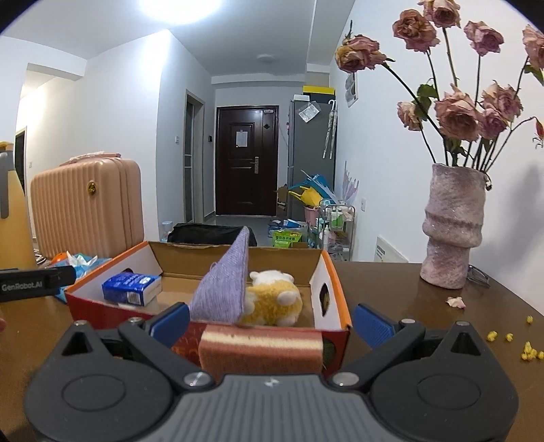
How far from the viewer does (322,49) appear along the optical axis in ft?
7.87

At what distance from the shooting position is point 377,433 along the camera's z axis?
37mm

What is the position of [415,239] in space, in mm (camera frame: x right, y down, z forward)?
(602, -26, 951)

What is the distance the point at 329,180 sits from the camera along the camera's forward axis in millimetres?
2836

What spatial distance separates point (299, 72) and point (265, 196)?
236.1 centimetres

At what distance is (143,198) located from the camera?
2.53 metres

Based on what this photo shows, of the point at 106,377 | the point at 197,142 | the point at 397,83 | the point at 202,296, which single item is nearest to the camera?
the point at 106,377

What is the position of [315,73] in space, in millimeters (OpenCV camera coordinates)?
(615, -2468, 2989)

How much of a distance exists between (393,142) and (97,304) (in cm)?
136.9

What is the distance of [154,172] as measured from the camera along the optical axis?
2.45 m

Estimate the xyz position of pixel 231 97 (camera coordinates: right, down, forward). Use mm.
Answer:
(-758, -2715, 4031)

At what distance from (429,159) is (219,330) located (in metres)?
0.97

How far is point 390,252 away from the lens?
1.18 m

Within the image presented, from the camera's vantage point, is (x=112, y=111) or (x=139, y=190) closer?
(x=139, y=190)

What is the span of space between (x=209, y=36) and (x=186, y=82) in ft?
2.50

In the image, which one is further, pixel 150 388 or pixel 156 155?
pixel 156 155

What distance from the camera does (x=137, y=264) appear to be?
15.21 inches

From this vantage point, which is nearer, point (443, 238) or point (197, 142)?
point (443, 238)

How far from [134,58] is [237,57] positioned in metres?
1.61

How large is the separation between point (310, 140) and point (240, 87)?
2.32 metres

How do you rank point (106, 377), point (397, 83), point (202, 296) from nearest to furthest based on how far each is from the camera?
point (106, 377)
point (202, 296)
point (397, 83)

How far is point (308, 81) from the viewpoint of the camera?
308.9 cm

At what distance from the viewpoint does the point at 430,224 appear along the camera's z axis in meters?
0.42
